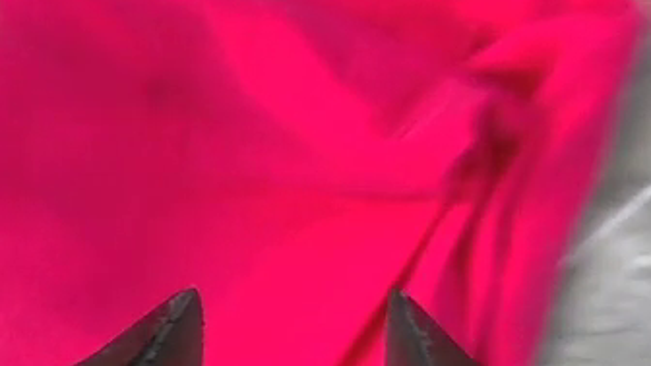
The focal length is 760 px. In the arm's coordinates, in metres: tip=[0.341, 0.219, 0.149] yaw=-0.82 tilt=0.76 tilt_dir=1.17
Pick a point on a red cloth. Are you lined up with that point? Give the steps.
Red cloth: at (119, 179)
Spot straight below the gripper: (419, 216)
Gap right in the image ≈ -0.125 m
Gap up in the image ≈ 0.003 m
Image right, in the arm's axes = (cos(yaw), sin(yaw)) = (cos(-0.82), sin(-0.82)) = (0.682, -0.731)
Image up, in the arm's axes = (-sin(yaw), cos(yaw)) = (0.731, 0.682)
Move = gap right · image right + gap up · image up = -0.125 · (0.682, -0.731) + 0.003 · (0.731, 0.682) = (-0.083, 0.093) m
Goal = tip + move = (0.341, 0.219) + (-0.083, 0.093) = (0.258, 0.312) m
Length of the move = √((-0.083)² + 0.093²) = 0.125 m
Lined up (within 0.02 m)? 0.125 ≥ 0.02, so no
